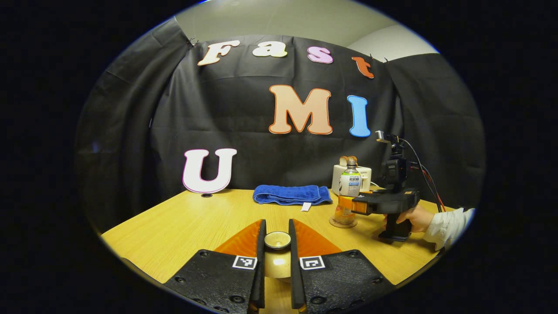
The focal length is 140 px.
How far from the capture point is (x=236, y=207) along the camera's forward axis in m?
0.486

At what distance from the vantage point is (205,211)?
405mm

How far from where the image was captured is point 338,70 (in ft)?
2.403

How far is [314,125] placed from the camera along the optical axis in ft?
2.470

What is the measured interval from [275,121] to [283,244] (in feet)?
2.284

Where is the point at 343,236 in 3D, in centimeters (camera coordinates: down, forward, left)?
(23.3, 29.1, -17.2)

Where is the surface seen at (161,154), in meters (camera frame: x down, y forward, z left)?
(-0.034, 0.598, 0.688)

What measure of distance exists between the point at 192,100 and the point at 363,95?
3.854 feet

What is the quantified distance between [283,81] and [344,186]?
72.9cm

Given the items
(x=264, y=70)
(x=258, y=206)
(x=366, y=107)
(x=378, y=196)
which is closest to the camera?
(x=378, y=196)

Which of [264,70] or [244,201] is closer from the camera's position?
[244,201]

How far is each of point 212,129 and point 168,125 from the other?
1.007 ft

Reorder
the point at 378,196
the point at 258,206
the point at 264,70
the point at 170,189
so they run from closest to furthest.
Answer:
the point at 378,196, the point at 258,206, the point at 170,189, the point at 264,70

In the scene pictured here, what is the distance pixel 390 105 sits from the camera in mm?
764

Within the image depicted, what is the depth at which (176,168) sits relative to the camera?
2.182 feet

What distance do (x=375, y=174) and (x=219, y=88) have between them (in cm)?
124.7

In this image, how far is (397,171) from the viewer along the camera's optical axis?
20.9 centimetres

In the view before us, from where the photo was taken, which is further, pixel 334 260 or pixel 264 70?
pixel 264 70

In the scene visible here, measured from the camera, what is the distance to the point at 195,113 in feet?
2.380

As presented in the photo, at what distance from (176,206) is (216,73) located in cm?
90.6

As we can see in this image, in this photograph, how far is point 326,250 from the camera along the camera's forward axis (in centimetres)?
7.9

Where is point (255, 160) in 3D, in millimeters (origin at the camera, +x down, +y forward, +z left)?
(9, 796, 138)
